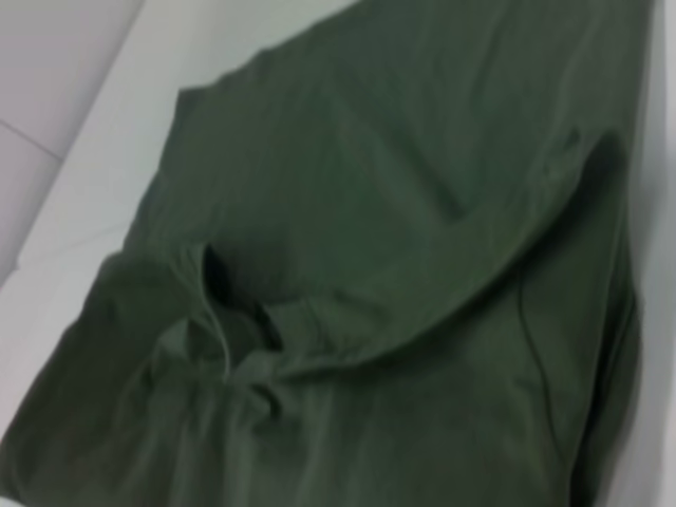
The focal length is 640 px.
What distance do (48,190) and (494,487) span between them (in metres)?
0.85

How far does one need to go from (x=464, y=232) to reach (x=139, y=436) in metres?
0.25

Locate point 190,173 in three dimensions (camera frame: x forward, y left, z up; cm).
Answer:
(57.1, 13.7, 7.4)

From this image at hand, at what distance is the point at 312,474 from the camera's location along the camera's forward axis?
308 mm

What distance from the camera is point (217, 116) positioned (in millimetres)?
590

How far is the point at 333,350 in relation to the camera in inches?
13.43

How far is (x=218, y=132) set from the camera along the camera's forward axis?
0.57 metres

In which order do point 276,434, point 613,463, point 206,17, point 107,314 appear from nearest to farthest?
point 613,463 → point 276,434 → point 107,314 → point 206,17

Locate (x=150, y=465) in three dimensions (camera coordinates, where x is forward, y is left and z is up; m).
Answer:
(0.393, 0.118, -0.127)

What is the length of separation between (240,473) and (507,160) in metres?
0.21

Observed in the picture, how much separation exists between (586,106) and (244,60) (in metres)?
0.41

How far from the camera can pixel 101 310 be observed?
53.2cm

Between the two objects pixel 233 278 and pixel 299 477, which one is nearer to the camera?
pixel 299 477

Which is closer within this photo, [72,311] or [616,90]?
[616,90]

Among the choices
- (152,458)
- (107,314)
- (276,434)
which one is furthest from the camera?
(107,314)

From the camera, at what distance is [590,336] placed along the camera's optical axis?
0.25 meters

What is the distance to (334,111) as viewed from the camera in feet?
1.51

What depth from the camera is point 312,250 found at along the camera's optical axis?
0.40 m

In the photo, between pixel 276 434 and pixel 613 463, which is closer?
pixel 613 463

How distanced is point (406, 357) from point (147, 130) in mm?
520

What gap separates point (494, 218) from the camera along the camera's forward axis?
1.014ft

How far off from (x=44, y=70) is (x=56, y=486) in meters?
0.72

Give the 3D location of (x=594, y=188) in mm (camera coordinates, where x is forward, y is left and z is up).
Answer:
(274, -106, 29)
